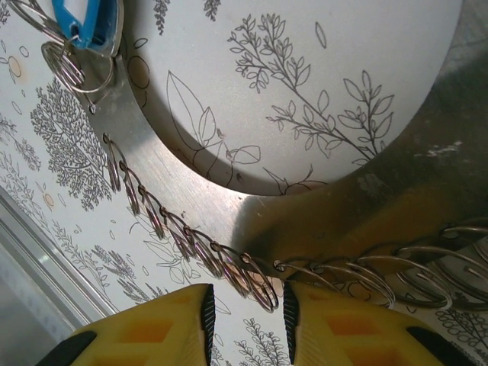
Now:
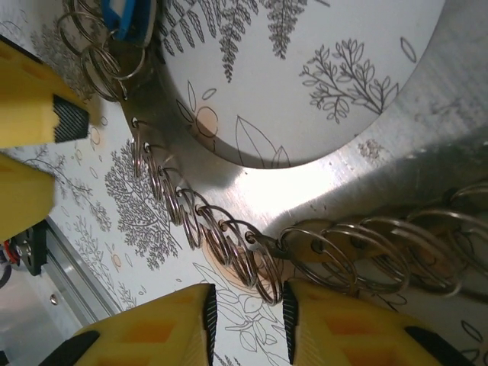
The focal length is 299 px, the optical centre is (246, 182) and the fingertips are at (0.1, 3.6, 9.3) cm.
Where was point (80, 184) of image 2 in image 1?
[2, 118]
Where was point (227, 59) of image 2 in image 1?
[159, 10]
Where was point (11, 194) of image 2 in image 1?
out of view
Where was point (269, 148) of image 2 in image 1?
[198, 107]
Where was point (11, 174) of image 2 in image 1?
out of view
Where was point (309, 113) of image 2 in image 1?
[235, 79]
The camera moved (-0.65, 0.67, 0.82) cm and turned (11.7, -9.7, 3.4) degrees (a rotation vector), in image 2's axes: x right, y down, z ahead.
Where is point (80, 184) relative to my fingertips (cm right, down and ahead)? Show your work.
Match in image 1: (2, 118)
Lens distortion: small
Without the rotation = (2, 118) rotated by (-11.7, 9.7, -3.4) degrees = (79, 195)
Parallax in y = 195 − 184 = 11 px
Pixels from centre = 195 − 182 = 13 px
Depth = (focal length × move down − pixels from centre × move ahead) / parallax = (299 × 0.67 − 13 × 0.82) / 11 = (200.33 − 10.66) / 11 = 189.67 / 11 = 17.2 cm
Right of the camera = (x − centre x) × depth / focal length = (80 − 246) × 17.2 / 299 = -9.5 cm
Down from the camera = (y − centre y) × depth / focal length = (184 − 182) × 17.2 / 299 = 0.1 cm
Offset = (right, down, depth) − fingertips = (-9.5, 0.1, 17.2) − (0.1, 3.6, 9.3) = (-9.6, -3.5, 7.9) cm
Is that point where the fingertips would close? no
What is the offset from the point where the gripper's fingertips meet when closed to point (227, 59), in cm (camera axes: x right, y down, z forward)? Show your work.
Match in image 1: (159, 10)
Lens distortion: small
Without the rotation = (159, 10) rotated by (-11.7, 9.7, -3.4) degrees = (210, 91)
Parallax in y = 91 − 59 = 32 px
Pixels from centre = 91 − 182 = -91 px
Depth = (focal length × move down − pixels from centre × move ahead) / parallax = (299 × 0.67 − (-91) × 0.82) / 32 = (200.33 − (-74.62)) / 32 = 274.95 / 32 = 8.6 cm
Right of the camera = (x − centre x) × depth / focal length = (227 − 246) × 8.6 / 299 = -0.5 cm
Down from the camera = (y − centre y) × depth / focal length = (59 − 182) × 8.6 / 299 = -3.5 cm
Offset = (right, down, depth) − fingertips = (-0.5, -3.5, 8.6) − (0.1, 3.6, 9.3) = (-0.6, -7.1, -0.7) cm
Is that point where the fingertips would close? no
